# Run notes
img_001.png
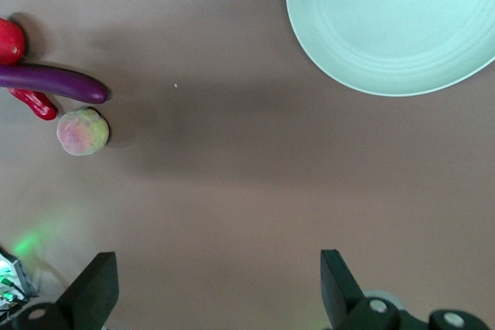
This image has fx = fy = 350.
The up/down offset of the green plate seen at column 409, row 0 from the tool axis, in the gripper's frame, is 16.8 centimeters up.
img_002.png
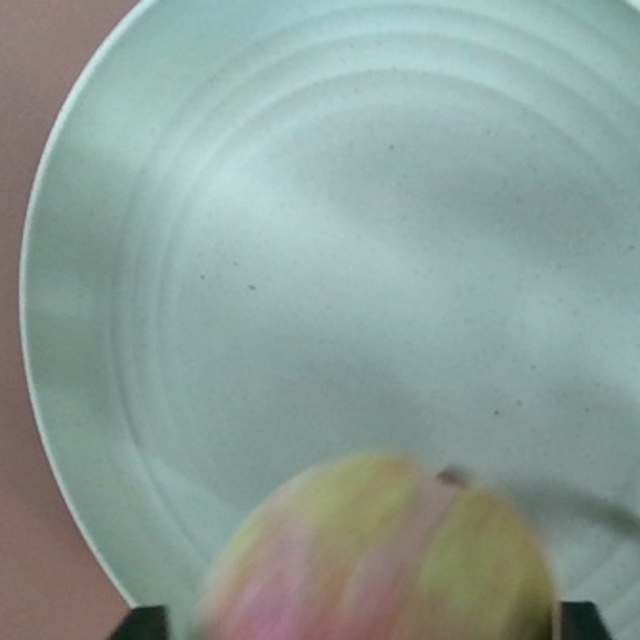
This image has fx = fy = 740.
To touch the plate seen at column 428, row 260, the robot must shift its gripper 1.5 centimeters right, 8.2 centimeters up and 4.4 centimeters forward.
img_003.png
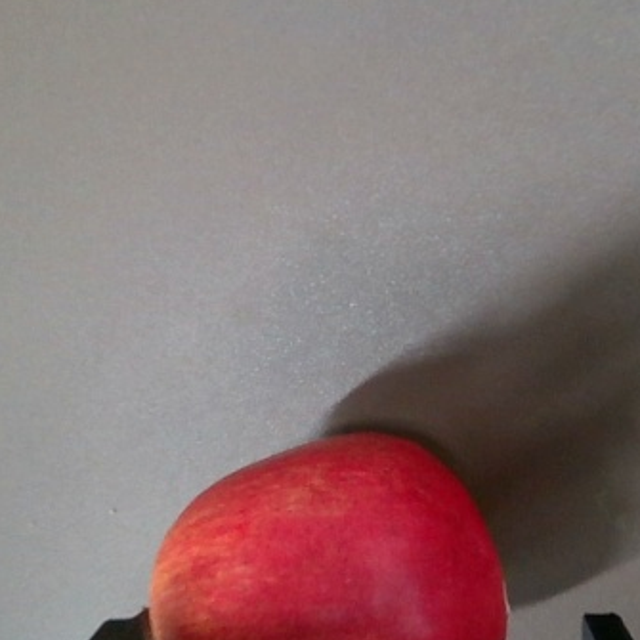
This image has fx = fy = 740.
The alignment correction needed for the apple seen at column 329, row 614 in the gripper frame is 0.5 centimeters left and 1.5 centimeters up.
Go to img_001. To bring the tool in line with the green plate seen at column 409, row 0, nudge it right.
